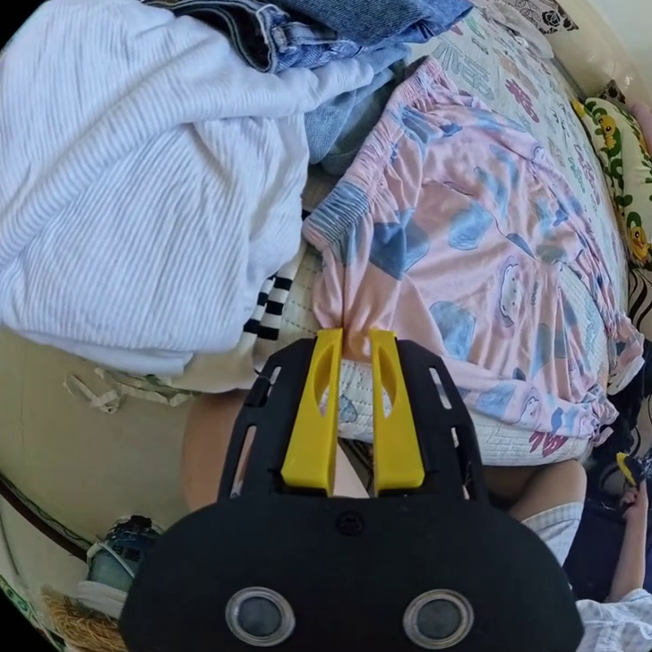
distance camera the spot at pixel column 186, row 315 Along the camera's viewing axis, the spot at pixel column 186, row 315 is 0.076 m out.
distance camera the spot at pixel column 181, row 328 Along the camera's viewing axis, the spot at pixel column 181, row 328 is 0.076 m out.
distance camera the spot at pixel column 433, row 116 Along the camera's viewing axis, the spot at pixel column 433, row 116 is 0.159 m out.
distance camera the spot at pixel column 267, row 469 Along the camera's viewing axis, the spot at pixel column 267, row 469 is 0.064 m out.
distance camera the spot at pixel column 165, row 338 Along the camera's viewing axis, the spot at pixel column 165, row 338 is 0.073 m out.
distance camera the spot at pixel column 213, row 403 Along the camera's viewing axis, the spot at pixel column 213, row 403 is 0.142 m out.
